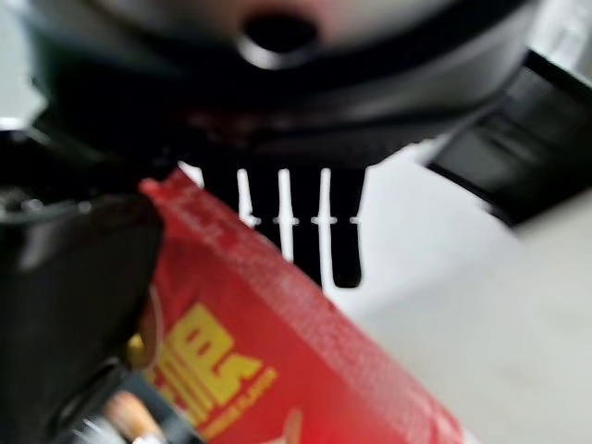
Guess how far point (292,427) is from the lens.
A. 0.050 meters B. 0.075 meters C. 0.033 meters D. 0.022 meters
B
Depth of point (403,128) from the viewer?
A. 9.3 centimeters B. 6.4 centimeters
B
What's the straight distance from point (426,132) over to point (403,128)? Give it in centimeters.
0.7 centimeters
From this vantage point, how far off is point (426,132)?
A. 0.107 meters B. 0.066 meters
B
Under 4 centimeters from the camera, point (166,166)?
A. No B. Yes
A
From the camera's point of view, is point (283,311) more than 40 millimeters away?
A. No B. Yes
B
